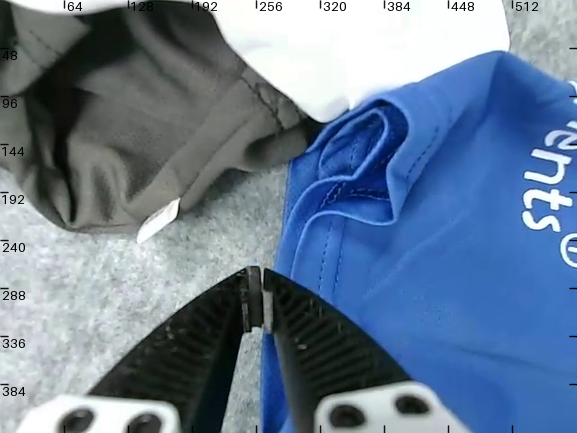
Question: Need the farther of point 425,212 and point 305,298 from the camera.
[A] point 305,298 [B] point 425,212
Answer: [B]

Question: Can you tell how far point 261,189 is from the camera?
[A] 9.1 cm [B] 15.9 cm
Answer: [B]

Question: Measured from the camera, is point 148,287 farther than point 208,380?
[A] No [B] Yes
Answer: [B]

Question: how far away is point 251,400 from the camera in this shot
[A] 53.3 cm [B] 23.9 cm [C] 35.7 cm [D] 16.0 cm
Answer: [D]

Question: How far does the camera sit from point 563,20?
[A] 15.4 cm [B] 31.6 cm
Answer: [A]

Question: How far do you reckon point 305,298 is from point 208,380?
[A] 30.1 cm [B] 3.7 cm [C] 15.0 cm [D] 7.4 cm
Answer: [B]

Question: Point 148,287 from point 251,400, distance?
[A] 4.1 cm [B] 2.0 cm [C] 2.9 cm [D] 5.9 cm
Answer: [D]

